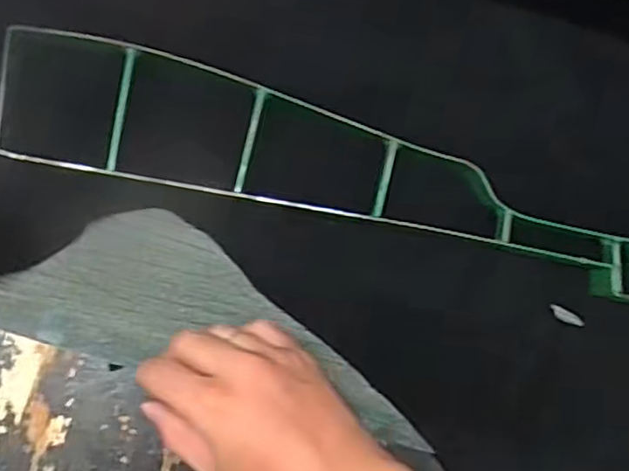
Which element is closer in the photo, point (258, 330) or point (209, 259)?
point (258, 330)

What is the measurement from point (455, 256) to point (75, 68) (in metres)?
0.30

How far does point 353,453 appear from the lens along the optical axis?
1.182 ft

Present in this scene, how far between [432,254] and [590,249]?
114mm

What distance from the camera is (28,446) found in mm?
469

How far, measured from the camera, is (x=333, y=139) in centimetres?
71.6

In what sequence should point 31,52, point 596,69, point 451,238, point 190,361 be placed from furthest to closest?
point 596,69 > point 451,238 > point 31,52 > point 190,361

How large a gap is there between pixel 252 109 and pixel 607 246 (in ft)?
0.90

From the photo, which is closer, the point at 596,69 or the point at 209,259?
the point at 209,259

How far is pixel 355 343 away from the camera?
49.5cm

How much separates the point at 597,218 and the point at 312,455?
0.36m

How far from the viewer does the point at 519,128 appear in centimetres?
63.3

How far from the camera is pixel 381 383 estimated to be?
49.5 centimetres

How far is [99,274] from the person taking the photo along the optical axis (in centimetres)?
46.7

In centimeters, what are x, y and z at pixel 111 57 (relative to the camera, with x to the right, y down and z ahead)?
(-14.0, -12.3, 45.1)

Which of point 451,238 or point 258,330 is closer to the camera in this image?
point 258,330

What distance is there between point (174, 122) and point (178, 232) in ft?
0.26

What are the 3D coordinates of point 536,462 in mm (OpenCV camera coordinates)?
(164, 168, 514)

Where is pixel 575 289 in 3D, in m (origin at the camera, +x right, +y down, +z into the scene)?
(0.194, 0.040, 0.513)

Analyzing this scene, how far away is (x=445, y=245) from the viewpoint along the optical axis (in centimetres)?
48.9

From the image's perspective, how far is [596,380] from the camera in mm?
522

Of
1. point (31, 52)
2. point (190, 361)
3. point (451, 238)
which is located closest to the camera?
point (190, 361)

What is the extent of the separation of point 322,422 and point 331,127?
0.41m
